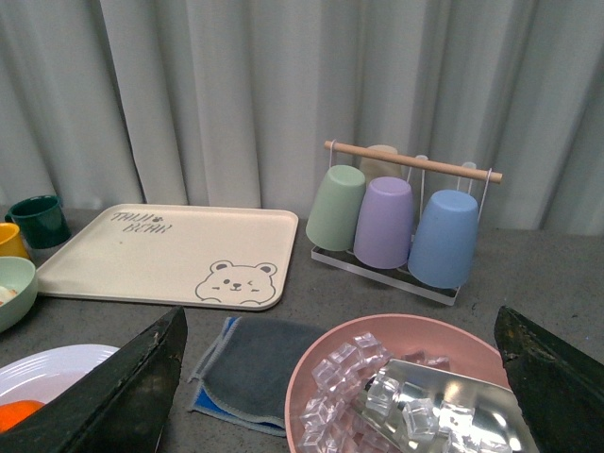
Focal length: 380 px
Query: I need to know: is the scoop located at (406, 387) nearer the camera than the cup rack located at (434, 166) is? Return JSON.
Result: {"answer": true}
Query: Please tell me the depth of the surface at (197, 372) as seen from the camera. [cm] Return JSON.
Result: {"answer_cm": 42.0}
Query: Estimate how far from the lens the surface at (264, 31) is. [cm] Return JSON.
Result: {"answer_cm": 57.7}
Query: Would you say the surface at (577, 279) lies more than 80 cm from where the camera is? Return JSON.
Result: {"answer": false}
